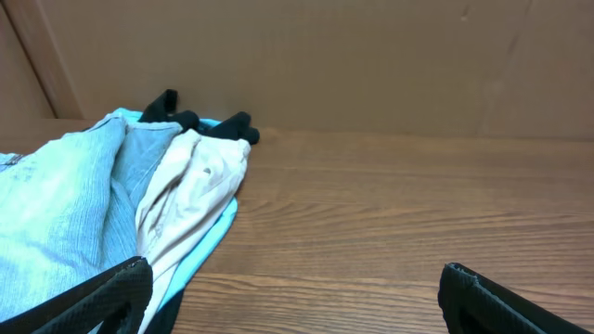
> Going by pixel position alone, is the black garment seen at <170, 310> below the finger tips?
Yes.
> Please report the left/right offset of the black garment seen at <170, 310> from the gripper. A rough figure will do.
Roughly 11 centimetres left for the black garment seen at <170, 310>.
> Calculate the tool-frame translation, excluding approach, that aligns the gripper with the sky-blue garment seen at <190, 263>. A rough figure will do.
The in-plane displacement from the gripper axis to the sky-blue garment seen at <190, 263> amounts to 11 centimetres left and 14 centimetres down.
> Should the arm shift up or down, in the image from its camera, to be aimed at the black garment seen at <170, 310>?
Nudge it down.
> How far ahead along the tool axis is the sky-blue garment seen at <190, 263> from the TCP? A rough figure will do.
The sky-blue garment seen at <190, 263>: 15 centimetres.
